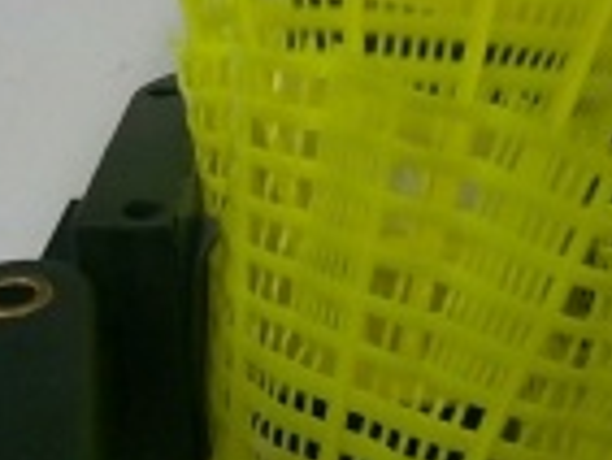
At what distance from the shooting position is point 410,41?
7.1 centimetres

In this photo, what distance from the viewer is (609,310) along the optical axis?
7.4 cm

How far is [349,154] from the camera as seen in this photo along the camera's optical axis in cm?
7.3

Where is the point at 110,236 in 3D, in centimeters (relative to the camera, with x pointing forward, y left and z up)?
(8.0, 1.7, 0.0)

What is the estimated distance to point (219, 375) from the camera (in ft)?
0.280

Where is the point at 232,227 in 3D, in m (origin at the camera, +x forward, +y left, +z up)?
(0.080, 0.006, 0.000)

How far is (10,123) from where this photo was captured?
153 millimetres

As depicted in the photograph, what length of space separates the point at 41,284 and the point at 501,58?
41 millimetres

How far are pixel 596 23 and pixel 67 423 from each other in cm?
4.7

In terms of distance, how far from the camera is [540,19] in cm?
6.9

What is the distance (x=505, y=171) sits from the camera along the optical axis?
7.1 cm

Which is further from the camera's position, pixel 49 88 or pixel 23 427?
pixel 49 88

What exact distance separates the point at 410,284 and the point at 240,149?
0.017m

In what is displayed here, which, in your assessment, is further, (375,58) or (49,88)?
(49,88)

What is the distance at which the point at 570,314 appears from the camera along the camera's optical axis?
0.243 ft

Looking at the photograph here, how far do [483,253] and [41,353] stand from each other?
0.112ft

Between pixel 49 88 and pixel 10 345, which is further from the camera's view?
pixel 49 88

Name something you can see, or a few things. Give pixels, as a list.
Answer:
- yellow mesh shuttlecock skirt (444, 101)
